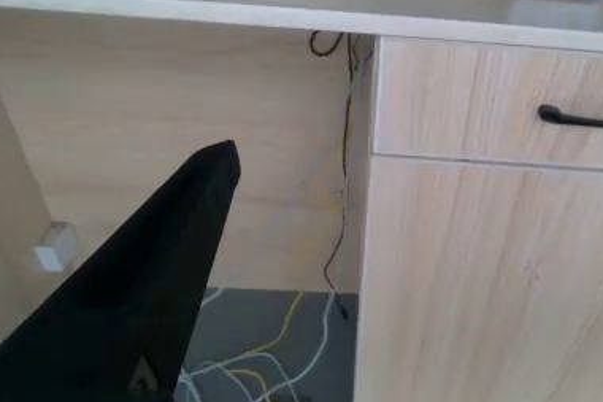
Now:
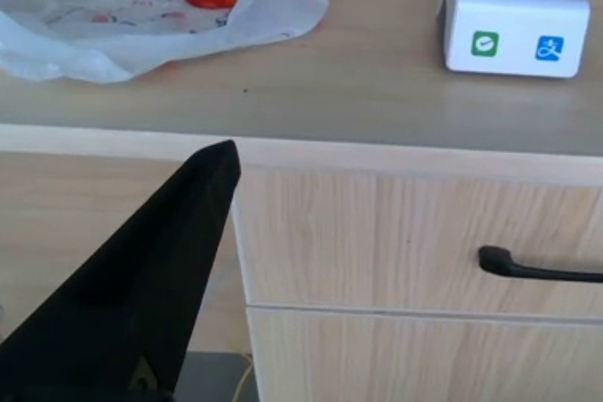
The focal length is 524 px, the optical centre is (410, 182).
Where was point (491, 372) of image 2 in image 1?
[538, 217]
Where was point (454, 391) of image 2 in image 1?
[510, 235]
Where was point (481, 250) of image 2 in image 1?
[540, 107]
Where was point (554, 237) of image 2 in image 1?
[590, 97]
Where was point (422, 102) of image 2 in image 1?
[503, 6]
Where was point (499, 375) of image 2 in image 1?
[543, 220]
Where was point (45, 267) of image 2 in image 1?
[123, 205]
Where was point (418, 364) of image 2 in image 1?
[486, 209]
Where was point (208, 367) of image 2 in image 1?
[260, 299]
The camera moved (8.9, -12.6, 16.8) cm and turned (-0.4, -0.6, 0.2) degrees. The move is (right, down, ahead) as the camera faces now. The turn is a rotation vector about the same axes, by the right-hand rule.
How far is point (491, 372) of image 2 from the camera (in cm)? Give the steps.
Same point in image 1: (538, 217)
Lens distortion: small
Without the rotation = (538, 217) rotated by (0.4, 0.6, -0.2) degrees = (544, 213)
Parallax in y = 213 - 372 = -159 px
Pixels from centre = 213 - 182 = 31 px
Depth = (focal length * move down - pixels from centre * move ahead) / parallax = (524 * (-12.6) - 31 * 16.8) / (-159) = (-6602.4 - 520.8) / (-159) = -7123.2 / (-159) = 44.8 cm
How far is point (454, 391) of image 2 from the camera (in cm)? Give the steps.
Same point in image 1: (510, 235)
Lens distortion: small
Without the rotation = (510, 235) rotated by (0.4, 0.6, -0.2) degrees = (516, 231)
Parallax in y = 231 - 391 = -160 px
Pixels from centre = 231 - 182 = 49 px
Depth = (focal length * move down - pixels from centre * move ahead) / parallax = (524 * (-12.6) - 49 * 16.8) / (-160) = (-6602.4 - 823.2) / (-160) = -7425.6 / (-160) = 46.4 cm
